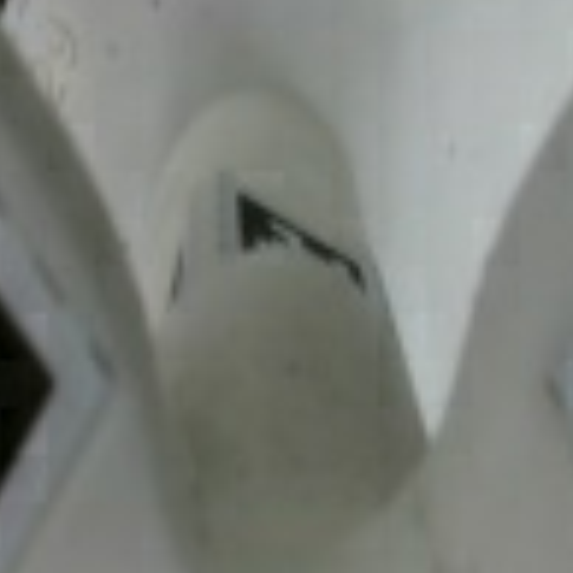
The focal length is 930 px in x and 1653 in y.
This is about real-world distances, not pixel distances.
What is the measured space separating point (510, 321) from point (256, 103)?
110 millimetres

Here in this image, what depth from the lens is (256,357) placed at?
0.343 feet

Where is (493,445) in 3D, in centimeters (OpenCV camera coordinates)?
(1.4, 0.6, 6.4)

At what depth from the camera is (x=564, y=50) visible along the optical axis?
0.572 feet

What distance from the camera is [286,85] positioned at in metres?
0.172

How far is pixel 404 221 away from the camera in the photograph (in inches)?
7.03

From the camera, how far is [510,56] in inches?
6.84

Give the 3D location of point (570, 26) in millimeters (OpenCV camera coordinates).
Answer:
(51, -26, 173)

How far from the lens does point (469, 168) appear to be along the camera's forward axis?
17.7 centimetres

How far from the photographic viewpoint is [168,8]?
0.168 meters

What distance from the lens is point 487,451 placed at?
0.065 m

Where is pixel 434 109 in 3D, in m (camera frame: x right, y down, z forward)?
(0.027, -0.018, 0.175)

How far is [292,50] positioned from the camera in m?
0.171
